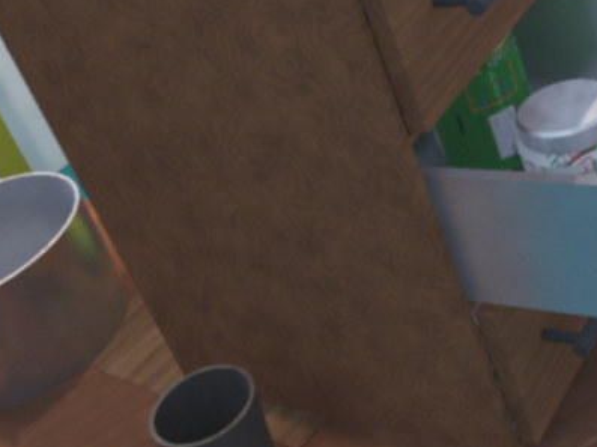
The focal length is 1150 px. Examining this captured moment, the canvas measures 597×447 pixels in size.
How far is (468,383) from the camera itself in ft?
2.396

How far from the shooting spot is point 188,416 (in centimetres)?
80.6

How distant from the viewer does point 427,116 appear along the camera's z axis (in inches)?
24.32

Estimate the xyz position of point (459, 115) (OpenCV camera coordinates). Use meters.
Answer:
(0.107, -0.072, 0.755)

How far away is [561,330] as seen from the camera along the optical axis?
73.5 cm

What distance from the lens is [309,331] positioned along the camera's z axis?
0.793 meters

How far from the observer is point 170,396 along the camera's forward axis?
0.795m

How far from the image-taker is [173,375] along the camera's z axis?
0.960 m

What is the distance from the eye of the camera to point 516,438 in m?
0.748

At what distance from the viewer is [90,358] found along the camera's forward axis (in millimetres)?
1017

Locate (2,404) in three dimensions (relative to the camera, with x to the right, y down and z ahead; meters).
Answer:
(-0.252, 0.153, 1.003)
